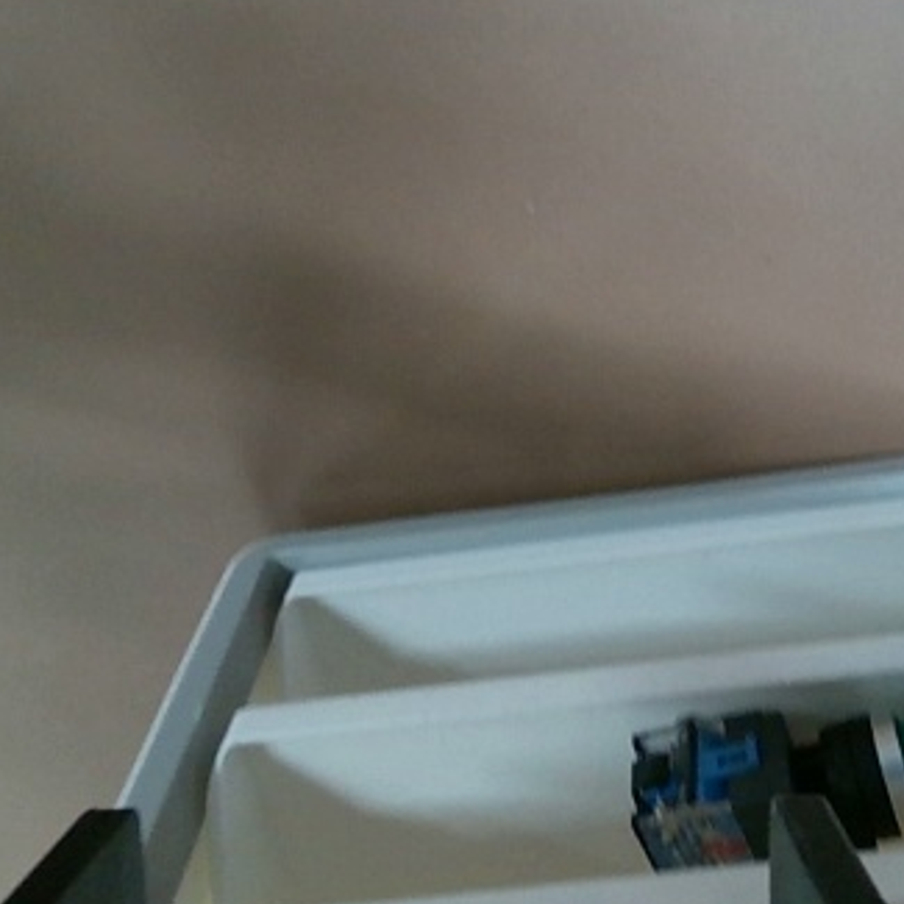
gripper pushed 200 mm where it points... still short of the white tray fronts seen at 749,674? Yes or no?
no
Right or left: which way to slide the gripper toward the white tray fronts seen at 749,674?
right
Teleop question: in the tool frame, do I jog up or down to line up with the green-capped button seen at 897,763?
down
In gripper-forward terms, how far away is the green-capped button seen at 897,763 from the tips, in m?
0.081 m
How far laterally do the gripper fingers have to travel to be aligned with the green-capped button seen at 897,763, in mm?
right by 94 mm
